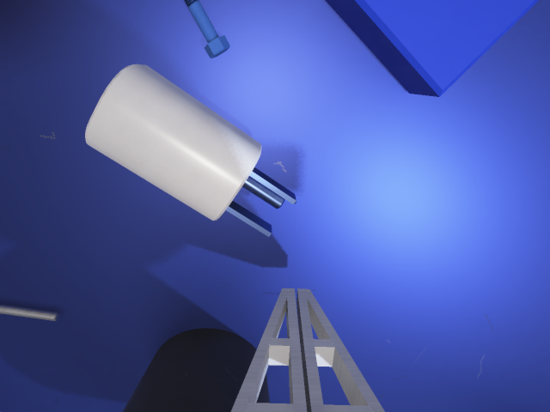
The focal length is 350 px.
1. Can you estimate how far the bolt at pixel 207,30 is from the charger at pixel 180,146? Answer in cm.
3.8 cm
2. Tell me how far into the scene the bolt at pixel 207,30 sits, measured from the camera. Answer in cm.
10.2 cm
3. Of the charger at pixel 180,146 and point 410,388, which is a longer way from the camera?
point 410,388
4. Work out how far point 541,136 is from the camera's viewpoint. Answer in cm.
12.0 cm
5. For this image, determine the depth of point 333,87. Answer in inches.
4.4 in
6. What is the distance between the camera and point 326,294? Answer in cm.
14.0 cm
